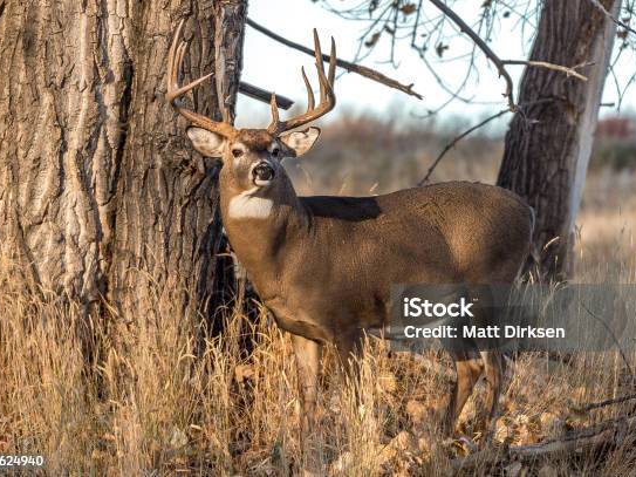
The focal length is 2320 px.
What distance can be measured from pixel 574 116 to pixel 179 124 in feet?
20.1

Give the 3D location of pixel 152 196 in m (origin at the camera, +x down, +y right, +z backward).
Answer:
(-0.24, -0.95, -13.38)

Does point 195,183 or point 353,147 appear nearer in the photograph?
point 195,183

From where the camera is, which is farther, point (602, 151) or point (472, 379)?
point (602, 151)

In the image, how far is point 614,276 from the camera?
16.7m

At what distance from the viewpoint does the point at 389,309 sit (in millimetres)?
13085

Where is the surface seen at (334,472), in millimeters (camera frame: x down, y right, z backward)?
(1106, 77, -10953)

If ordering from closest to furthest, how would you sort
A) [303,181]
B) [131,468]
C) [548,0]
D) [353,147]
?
[131,468] < [548,0] < [303,181] < [353,147]

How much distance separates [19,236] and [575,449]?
3.73 meters

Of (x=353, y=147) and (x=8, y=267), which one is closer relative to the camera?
(x=8, y=267)

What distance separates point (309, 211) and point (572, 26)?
20.5 feet

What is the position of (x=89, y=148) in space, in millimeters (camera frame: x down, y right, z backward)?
(-517, -1308, -13286)

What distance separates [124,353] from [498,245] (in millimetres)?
2293

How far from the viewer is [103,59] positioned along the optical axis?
13238 mm

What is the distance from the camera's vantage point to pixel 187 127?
41.2 feet

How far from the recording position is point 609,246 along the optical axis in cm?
3280

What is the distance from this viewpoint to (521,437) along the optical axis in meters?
12.3

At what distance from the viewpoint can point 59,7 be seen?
43.5 feet

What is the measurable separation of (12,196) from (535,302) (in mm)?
3824

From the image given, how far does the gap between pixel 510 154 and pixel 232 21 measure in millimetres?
5777

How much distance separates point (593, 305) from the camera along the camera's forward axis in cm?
1578

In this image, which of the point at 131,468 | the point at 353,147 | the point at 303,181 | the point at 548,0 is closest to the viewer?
the point at 131,468

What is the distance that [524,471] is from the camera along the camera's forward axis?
1068 cm
